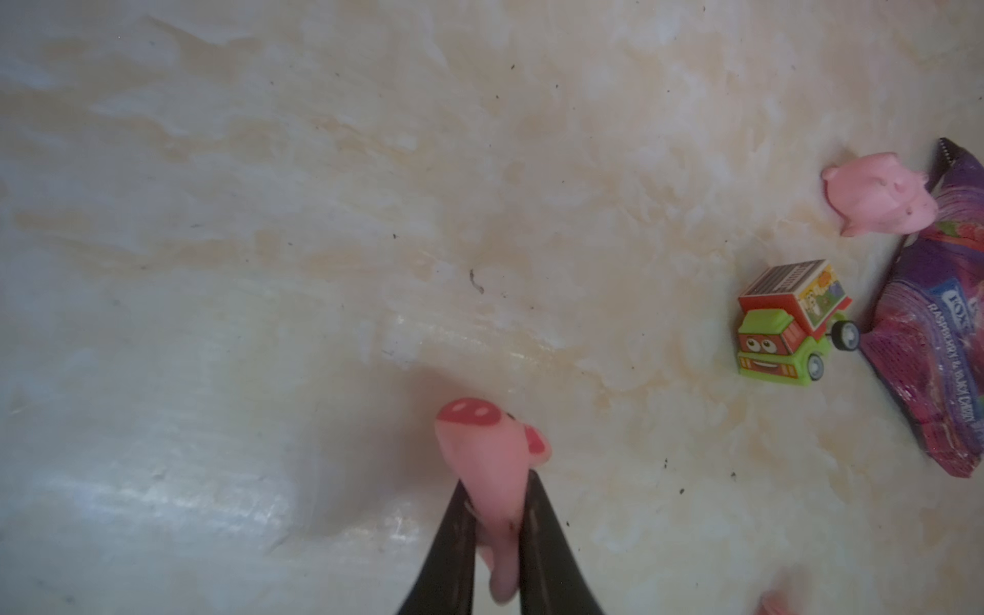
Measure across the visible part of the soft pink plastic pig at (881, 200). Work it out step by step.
Physical size ≈ 4.1 cm
Edges: (867, 155), (892, 233)
Size in the image = sqrt((892 - 867)^2 + (233 - 155)^2) = 82 px
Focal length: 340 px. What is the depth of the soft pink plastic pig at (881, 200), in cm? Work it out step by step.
Depth = focal length * physical size / size in the image = 340 * 4.1 / 82 = 17.0 cm
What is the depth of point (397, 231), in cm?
11.9
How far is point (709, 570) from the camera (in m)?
0.166
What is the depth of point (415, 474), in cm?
12.0
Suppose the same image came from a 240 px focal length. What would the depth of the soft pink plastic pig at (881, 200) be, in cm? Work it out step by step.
Depth = focal length * physical size / size in the image = 240 * 4.1 / 82 = 12.0 cm
